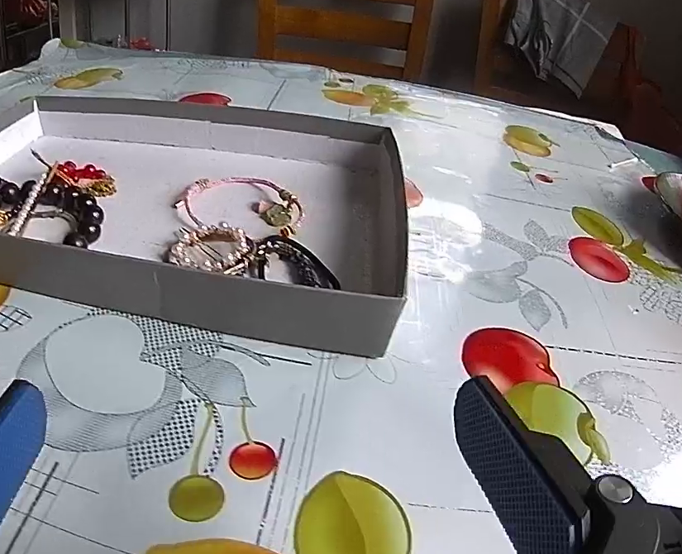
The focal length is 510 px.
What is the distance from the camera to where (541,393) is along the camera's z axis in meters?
0.227

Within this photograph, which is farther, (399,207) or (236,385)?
(399,207)

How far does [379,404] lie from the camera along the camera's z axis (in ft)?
0.688

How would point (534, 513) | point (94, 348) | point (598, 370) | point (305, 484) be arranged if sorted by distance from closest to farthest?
point (534, 513)
point (305, 484)
point (94, 348)
point (598, 370)

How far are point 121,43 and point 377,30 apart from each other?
612 mm

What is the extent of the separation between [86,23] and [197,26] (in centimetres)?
37.3

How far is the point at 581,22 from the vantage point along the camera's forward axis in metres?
0.983

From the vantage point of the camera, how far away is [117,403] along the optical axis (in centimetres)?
18.4

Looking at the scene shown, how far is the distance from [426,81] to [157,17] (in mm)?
739

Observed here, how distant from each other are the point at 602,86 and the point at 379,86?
0.789 meters

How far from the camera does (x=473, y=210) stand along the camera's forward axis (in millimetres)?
361

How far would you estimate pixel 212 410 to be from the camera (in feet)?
0.632

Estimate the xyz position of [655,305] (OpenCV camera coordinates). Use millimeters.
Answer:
(217, 22, 300)

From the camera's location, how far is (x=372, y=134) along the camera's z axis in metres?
0.357

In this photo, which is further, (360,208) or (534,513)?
(360,208)

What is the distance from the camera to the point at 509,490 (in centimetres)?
9.0

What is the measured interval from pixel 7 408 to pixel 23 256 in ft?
0.485

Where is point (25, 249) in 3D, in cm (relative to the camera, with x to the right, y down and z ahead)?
(-14.3, -1.1, 20.1)

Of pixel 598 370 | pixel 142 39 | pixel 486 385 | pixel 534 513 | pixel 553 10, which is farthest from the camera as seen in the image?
pixel 142 39

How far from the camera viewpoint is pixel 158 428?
17.9 cm

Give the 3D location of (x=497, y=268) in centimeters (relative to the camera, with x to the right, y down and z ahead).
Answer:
(9.7, -0.4, 30.5)

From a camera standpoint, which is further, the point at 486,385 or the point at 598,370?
the point at 598,370

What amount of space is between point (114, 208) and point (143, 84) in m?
0.266
